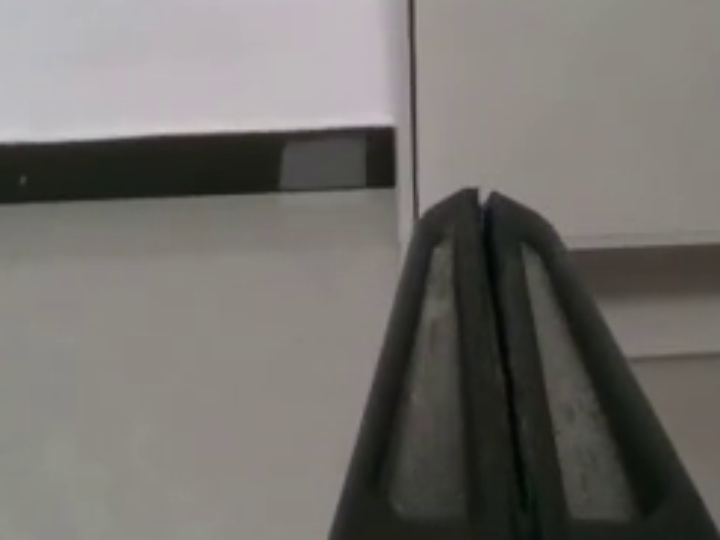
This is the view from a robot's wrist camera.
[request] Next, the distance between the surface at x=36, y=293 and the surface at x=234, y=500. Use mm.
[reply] About 269 millimeters.
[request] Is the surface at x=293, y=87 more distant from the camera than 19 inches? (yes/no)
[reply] yes
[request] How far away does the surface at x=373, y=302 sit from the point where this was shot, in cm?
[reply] Roughly 76.3 centimeters.
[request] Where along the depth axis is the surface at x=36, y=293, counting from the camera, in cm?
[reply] I'd estimate 78.9 centimeters.
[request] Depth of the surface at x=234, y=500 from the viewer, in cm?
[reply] That's 63.6 centimeters.
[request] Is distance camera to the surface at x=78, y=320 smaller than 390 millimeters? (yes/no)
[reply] no
